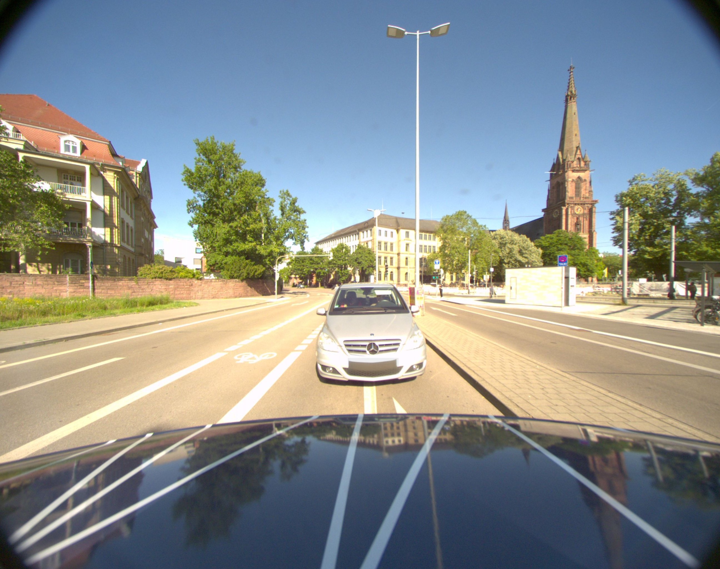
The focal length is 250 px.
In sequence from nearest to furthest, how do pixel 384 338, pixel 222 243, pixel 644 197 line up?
pixel 384 338, pixel 222 243, pixel 644 197

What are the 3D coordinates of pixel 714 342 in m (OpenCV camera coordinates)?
(10.35, 1.61, 7.40)

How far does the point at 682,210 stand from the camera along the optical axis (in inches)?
1584

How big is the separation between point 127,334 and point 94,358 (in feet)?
12.4

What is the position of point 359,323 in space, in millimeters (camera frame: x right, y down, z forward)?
(-29, 614, 4277)

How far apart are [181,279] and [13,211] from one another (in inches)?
465

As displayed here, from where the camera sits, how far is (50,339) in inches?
320

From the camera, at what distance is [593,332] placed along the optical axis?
29.7ft

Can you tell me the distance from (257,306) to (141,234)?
3335 centimetres

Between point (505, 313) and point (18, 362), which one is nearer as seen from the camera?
point (18, 362)

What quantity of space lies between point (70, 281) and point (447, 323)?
90.0ft

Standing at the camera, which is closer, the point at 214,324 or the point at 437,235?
the point at 214,324

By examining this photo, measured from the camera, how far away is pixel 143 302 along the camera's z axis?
16097 millimetres

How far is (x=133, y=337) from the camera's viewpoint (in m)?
9.04

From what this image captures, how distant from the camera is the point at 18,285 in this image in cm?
1780

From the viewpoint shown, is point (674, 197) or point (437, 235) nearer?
point (674, 197)

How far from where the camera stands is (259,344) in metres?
7.39

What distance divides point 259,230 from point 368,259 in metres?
37.9

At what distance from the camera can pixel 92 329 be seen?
991cm

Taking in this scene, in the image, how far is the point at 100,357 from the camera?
647cm

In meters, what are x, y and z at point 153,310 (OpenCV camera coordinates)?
(-12.59, 1.39, 15.31)

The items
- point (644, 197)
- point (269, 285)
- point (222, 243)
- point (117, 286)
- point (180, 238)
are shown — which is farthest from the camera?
point (180, 238)

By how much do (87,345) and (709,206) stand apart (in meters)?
63.0
